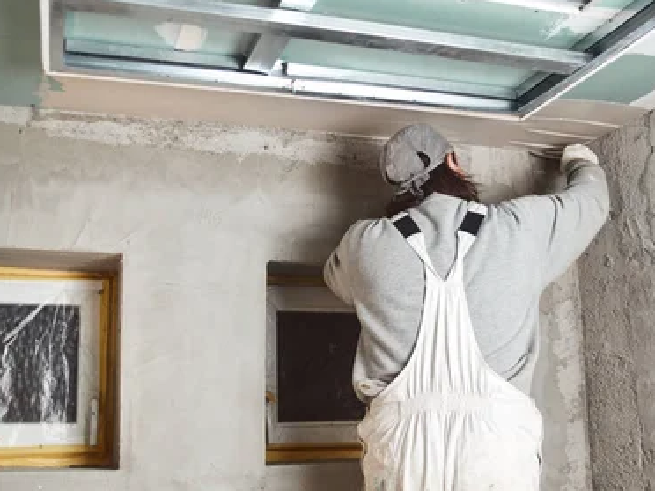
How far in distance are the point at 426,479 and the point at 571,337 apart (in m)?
1.10

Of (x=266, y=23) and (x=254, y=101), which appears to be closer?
(x=266, y=23)

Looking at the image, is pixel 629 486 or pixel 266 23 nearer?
pixel 266 23

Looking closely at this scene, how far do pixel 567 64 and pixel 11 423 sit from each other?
183 cm

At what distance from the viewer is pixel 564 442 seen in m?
2.58

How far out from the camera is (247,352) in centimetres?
237

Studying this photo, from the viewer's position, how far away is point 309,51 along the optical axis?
2.06 metres

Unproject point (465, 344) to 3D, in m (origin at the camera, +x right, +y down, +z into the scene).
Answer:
(0.31, 0.22, 1.84)

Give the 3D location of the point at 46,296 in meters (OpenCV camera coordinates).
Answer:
(-0.85, 0.15, 2.48)

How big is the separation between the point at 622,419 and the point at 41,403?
1737 mm

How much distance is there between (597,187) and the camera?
2.15m

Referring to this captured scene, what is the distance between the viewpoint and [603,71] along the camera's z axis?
2.11 m

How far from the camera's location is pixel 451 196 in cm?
206

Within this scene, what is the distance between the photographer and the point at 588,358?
2.62 m

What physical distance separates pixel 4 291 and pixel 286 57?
1108mm

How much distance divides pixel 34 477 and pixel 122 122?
103 cm

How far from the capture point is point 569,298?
268 centimetres

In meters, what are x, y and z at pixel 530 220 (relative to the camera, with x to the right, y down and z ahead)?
(0.49, -0.06, 1.97)

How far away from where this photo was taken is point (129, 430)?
2.24 m

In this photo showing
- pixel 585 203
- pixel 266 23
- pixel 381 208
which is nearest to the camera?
pixel 266 23

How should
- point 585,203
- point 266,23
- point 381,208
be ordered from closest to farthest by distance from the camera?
1. point 266,23
2. point 585,203
3. point 381,208

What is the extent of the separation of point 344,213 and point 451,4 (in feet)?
2.93

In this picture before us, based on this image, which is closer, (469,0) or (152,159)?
(469,0)
